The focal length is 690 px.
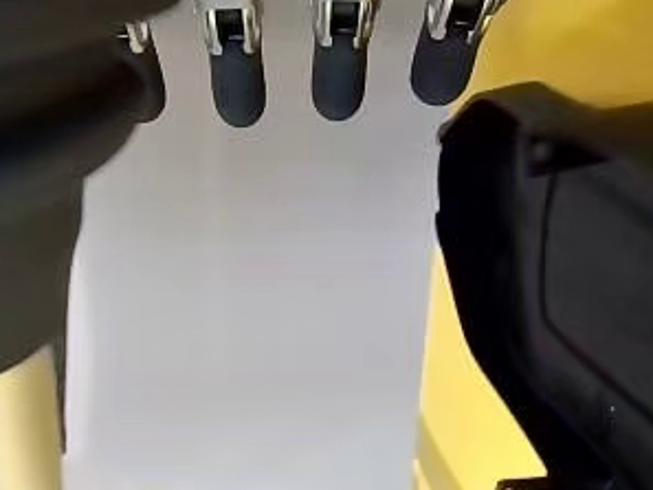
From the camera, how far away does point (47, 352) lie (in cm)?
6.8

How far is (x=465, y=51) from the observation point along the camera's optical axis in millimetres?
167

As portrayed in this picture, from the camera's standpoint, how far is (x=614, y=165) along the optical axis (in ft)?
0.798

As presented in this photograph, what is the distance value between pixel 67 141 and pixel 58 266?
1.4cm

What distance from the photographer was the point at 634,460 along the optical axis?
0.815 feet

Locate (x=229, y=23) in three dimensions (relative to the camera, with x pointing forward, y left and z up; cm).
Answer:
(16.3, 2.3, 5.3)

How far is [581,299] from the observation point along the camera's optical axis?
0.882ft

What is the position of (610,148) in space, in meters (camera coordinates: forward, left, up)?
(0.248, -0.100, 0.034)

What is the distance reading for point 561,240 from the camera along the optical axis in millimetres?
277

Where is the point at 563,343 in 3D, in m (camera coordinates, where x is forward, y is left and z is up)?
(0.281, -0.094, -0.039)

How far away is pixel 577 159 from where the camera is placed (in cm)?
26.0

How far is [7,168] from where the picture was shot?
0.054 metres

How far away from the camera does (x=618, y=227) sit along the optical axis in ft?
0.806
